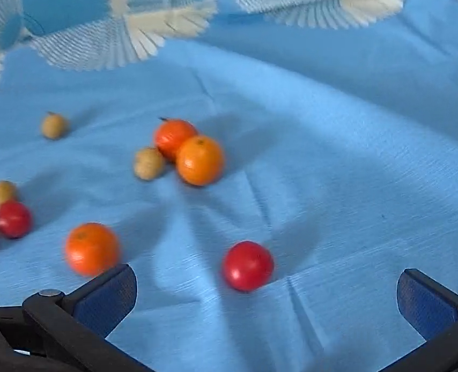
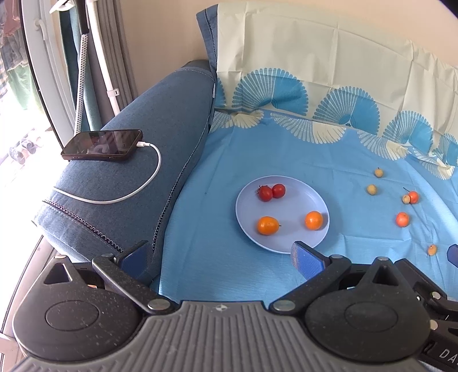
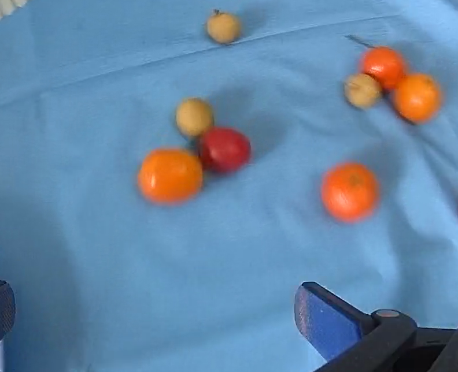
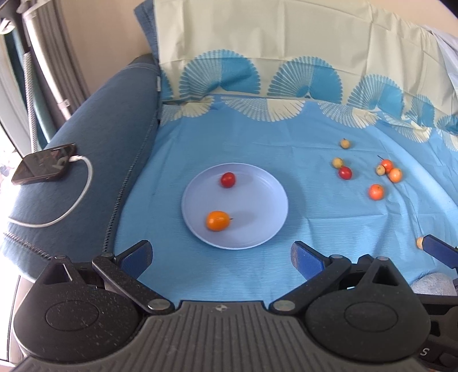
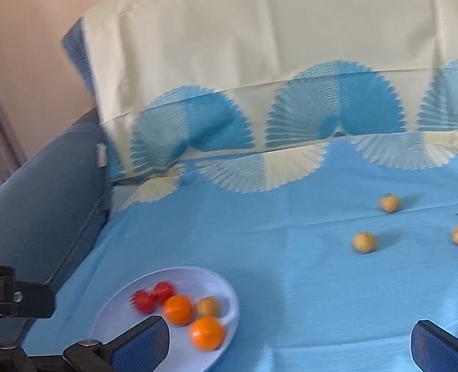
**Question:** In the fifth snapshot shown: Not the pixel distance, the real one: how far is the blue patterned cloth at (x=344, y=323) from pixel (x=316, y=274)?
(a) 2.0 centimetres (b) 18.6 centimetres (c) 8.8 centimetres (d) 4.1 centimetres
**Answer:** c

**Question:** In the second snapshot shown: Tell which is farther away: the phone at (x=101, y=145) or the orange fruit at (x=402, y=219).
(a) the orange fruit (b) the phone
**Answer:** a

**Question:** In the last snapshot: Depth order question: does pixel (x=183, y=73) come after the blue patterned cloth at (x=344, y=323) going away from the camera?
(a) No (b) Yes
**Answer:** b

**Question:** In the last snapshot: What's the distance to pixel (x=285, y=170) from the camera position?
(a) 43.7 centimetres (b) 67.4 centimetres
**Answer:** b

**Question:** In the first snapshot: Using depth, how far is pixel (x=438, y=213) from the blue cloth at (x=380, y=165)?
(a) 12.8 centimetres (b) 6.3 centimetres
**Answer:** b

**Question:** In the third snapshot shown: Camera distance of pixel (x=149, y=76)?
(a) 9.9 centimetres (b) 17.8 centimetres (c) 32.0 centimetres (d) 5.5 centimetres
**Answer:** c

